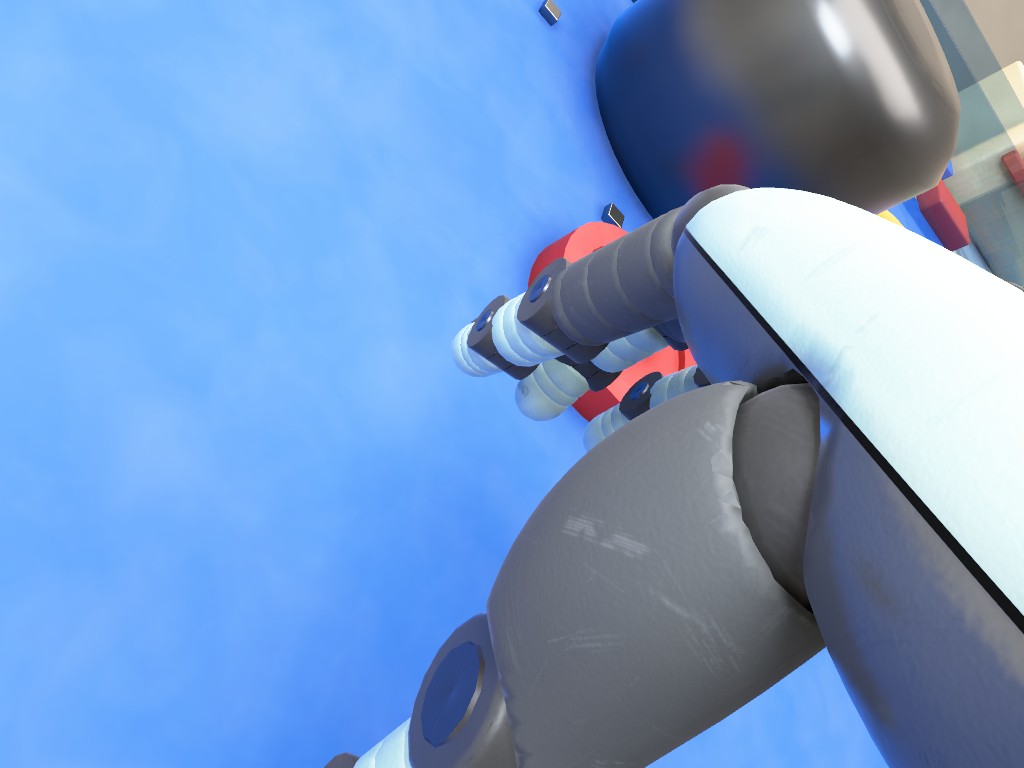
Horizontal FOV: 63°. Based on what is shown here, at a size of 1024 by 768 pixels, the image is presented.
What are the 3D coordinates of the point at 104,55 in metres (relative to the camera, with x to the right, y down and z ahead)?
(-0.131, -0.106, 0.268)

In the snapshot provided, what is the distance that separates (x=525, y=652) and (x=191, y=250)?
219 mm

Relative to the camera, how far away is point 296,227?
30.0 cm

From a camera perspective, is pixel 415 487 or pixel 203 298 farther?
pixel 415 487

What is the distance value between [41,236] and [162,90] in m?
0.075

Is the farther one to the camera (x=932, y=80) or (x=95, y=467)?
(x=932, y=80)

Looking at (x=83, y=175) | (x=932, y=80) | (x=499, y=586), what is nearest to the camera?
(x=499, y=586)

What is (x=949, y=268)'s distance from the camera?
0.080 m

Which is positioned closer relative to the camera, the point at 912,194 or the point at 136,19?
the point at 136,19

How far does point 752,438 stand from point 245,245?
239mm

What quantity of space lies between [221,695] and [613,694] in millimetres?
178

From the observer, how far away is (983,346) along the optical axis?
0.066 metres

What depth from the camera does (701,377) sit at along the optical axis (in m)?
0.183

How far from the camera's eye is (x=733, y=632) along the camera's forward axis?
7.6 cm

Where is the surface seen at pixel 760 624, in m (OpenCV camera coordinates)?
(0.022, 0.022, 0.075)

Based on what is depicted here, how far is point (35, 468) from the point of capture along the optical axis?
0.212 m

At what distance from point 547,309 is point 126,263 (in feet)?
0.501

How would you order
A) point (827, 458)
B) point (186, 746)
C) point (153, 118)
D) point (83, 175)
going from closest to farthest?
point (827, 458), point (186, 746), point (83, 175), point (153, 118)

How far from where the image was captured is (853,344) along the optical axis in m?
0.075

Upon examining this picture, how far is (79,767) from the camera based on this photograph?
0.644ft

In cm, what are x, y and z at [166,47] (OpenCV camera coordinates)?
(-11.9, -11.6, 28.6)

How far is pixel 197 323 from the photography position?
0.848 ft

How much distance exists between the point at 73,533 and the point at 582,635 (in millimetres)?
178
